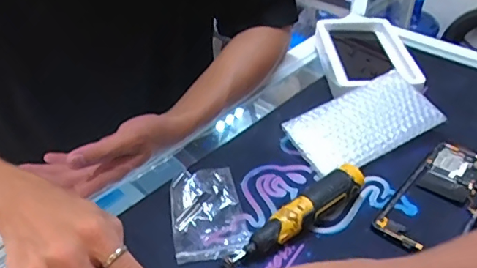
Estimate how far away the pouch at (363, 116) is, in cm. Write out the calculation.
Endpoints: (301, 155), (424, 95)
True size: about 15.5 cm
Size in the image = sqrt((424 - 301)^2 + (155 - 95)^2) = 137 px
Focal length: about 480 px
Distance = focal length * true size / size in the image = 480 * 15.5 / 137 = 54.3 cm
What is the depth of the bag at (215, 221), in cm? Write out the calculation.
Endpoints: (210, 168), (210, 260)
True size: about 8.8 cm
Size in the image = 260 - 168 = 92 px
Distance = focal length * true size / size in the image = 480 * 8.8 / 92 = 45.9 cm
